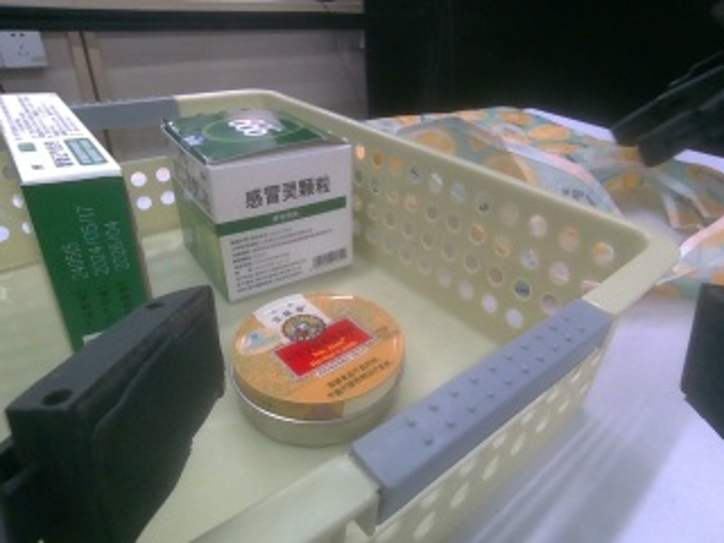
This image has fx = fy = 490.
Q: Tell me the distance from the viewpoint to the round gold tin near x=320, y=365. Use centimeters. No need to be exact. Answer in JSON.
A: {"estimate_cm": 19}
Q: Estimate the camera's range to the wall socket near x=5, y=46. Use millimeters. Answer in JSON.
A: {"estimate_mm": 1207}
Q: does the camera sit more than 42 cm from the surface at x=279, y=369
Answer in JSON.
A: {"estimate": false}
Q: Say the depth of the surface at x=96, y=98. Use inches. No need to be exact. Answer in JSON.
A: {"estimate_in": 54}
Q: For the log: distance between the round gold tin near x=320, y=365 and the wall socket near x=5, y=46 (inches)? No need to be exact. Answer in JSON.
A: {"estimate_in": 56}
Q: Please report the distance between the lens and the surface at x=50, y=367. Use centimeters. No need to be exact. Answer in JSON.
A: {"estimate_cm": 22}
